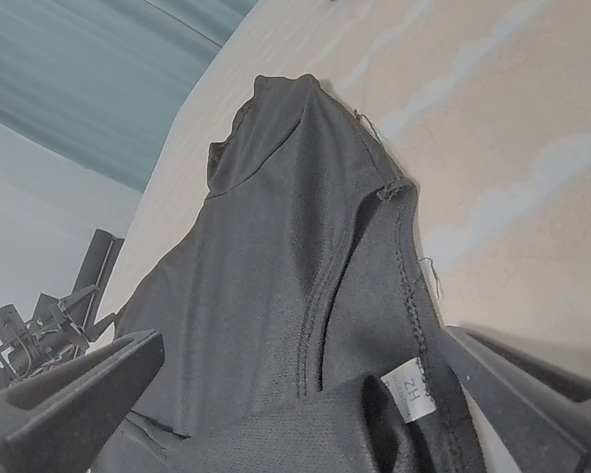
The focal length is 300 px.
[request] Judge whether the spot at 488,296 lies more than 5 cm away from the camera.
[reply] yep
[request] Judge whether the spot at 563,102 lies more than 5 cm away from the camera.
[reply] yep
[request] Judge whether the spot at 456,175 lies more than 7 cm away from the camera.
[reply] yep
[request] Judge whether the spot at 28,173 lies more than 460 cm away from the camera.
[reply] nope
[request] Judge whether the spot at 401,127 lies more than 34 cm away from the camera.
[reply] nope
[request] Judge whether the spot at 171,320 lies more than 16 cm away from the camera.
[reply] yep
